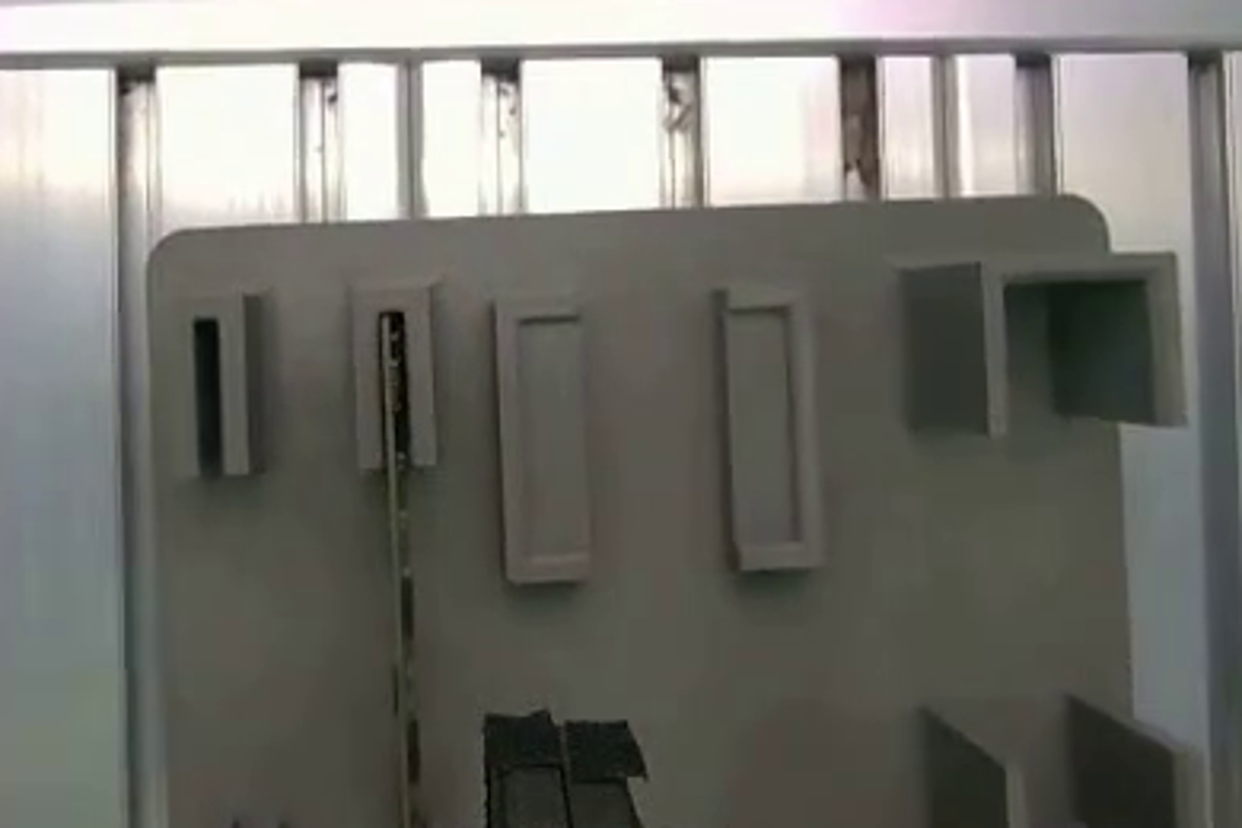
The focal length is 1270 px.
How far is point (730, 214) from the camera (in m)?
0.27
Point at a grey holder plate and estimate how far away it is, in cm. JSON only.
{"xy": [769, 482], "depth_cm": 26.0}
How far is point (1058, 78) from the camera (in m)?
0.28
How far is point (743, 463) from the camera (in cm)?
26.1
